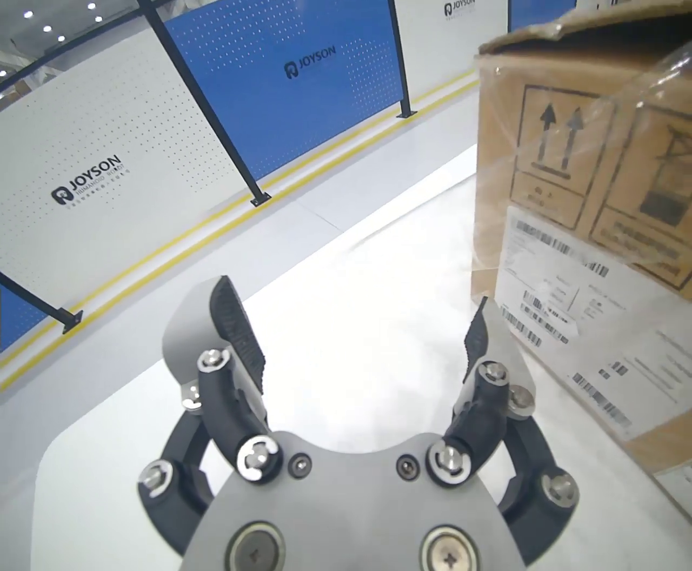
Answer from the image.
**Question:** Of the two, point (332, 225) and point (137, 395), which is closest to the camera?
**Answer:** Point (137, 395).

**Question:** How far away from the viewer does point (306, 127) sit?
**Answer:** ~187 centimeters.

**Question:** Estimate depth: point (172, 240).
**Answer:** ~177 centimeters.

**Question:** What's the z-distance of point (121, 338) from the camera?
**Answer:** ~133 centimeters.

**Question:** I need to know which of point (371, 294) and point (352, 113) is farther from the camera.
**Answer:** Point (352, 113).

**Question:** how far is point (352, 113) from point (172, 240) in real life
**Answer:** ~165 centimeters.

